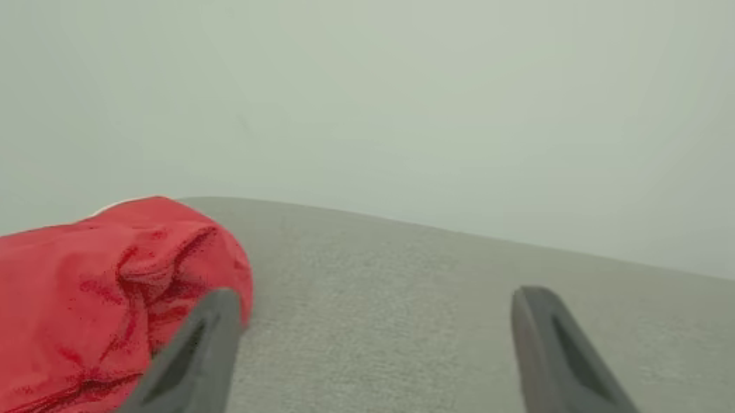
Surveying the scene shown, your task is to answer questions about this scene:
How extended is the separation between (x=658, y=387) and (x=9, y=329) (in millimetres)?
307

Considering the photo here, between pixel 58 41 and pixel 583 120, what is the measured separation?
21.00 inches

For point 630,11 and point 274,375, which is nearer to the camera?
point 274,375

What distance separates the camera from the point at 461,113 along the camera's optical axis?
2.162ft

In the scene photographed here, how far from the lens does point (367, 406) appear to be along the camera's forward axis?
0.984 feet

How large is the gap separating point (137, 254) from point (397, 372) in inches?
5.29

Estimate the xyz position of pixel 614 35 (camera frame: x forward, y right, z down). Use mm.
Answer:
(615, 218, -149)

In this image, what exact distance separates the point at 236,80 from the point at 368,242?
295 millimetres

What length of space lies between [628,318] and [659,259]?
292mm

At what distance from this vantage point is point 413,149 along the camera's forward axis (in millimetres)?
678

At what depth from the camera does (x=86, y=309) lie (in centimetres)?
29.3

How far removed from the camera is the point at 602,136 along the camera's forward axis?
25.14 inches

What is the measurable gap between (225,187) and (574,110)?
1.182ft

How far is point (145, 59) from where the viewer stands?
70.7cm

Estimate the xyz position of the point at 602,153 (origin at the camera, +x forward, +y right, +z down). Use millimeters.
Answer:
(643, 220, -49)

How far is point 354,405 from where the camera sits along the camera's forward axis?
299mm

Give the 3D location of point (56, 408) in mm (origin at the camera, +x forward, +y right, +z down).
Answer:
(276, -131, 85)

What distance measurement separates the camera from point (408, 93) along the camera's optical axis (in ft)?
2.179

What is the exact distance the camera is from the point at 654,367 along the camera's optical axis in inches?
13.54

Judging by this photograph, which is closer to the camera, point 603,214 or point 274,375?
point 274,375
